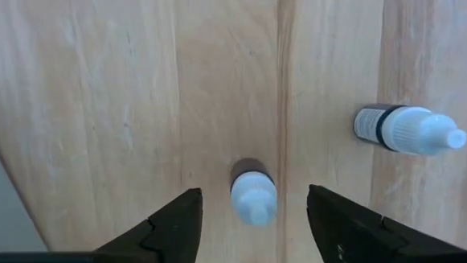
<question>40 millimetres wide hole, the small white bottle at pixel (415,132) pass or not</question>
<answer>Yes</answer>
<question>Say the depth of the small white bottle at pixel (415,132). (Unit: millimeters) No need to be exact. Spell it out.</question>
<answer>Eighty-six millimetres</answer>
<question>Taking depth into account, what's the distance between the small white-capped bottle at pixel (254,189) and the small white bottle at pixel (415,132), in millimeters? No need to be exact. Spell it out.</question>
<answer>Fifty-seven millimetres</answer>
